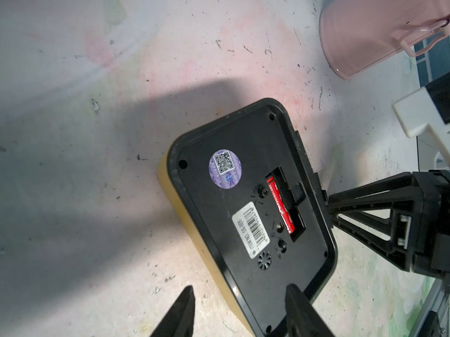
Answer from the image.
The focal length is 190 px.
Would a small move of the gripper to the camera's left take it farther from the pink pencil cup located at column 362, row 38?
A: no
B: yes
B
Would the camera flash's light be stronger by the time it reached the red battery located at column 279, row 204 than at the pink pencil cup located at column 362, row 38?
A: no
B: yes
B
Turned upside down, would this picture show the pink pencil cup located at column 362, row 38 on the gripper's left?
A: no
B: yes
B
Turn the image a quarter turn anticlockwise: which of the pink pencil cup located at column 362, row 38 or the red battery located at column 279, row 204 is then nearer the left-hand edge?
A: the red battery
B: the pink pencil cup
B
